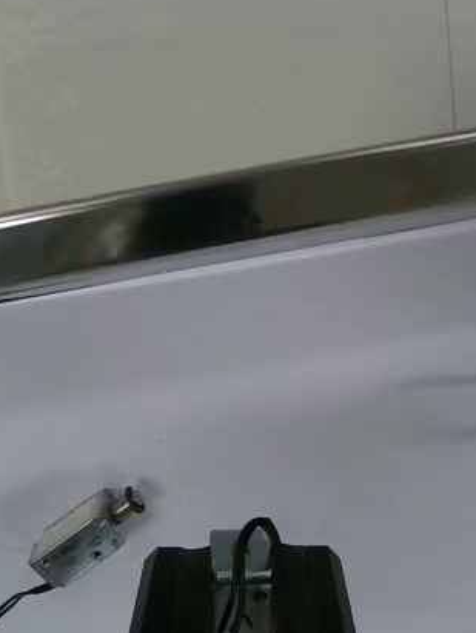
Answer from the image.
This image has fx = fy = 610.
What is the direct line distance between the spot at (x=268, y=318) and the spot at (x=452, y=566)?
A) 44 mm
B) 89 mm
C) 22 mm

B

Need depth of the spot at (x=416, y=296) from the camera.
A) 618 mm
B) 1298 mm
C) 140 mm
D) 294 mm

C

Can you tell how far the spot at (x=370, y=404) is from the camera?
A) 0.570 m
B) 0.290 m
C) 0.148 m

C

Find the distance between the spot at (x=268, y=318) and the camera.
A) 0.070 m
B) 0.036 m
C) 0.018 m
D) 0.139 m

D

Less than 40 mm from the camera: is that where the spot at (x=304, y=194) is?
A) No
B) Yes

A

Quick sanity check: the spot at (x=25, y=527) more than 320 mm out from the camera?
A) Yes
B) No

B

